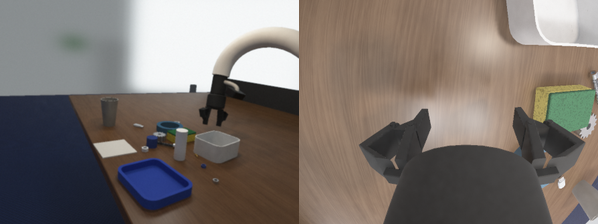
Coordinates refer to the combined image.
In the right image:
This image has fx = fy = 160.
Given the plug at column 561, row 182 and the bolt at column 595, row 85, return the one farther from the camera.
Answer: the plug
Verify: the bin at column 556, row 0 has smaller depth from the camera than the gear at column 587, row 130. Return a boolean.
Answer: true
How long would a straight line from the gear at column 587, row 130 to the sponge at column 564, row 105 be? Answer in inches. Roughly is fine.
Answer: 4 inches
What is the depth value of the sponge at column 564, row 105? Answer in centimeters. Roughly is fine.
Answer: 14 centimeters
